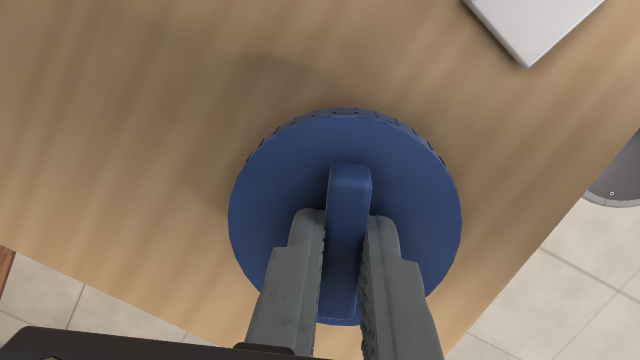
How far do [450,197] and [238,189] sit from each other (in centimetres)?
7.5

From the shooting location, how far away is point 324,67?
0.191 meters

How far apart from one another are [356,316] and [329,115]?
8.1 cm

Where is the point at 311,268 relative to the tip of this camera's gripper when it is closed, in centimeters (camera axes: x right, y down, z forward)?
(-1.0, 0.4, -4.0)

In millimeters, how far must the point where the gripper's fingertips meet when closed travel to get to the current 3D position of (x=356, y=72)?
72

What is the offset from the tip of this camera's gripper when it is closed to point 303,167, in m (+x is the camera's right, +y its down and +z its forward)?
(-0.014, -0.025, -0.005)

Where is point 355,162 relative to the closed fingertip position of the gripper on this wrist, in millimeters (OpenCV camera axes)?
(4, -27, -7)

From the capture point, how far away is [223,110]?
7.86 inches

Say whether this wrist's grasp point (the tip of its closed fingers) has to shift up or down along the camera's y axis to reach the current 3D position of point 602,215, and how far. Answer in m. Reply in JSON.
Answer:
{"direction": "down", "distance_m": 0.065}

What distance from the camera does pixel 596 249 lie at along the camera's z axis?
1.113m

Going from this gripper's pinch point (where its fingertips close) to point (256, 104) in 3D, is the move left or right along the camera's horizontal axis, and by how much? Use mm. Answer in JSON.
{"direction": "left", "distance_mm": 36}

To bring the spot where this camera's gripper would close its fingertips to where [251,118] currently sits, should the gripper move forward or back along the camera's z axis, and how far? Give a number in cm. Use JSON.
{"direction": "forward", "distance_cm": 3.8}

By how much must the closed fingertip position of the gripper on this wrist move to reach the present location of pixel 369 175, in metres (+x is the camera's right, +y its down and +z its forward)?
(0.008, -0.022, -0.016)

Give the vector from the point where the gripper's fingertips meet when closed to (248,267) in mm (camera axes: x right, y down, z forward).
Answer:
(-36, 13, 11)

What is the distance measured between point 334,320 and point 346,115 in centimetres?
8.3

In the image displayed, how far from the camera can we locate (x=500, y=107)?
193mm

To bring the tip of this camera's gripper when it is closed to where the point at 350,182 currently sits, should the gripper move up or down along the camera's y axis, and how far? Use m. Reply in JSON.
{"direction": "up", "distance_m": 0.020}

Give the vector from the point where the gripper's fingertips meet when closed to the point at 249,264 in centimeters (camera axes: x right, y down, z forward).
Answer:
(-3.5, 1.2, 1.0)

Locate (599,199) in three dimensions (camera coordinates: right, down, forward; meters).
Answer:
(0.499, 0.035, 0.804)

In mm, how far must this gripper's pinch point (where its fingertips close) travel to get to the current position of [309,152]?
33
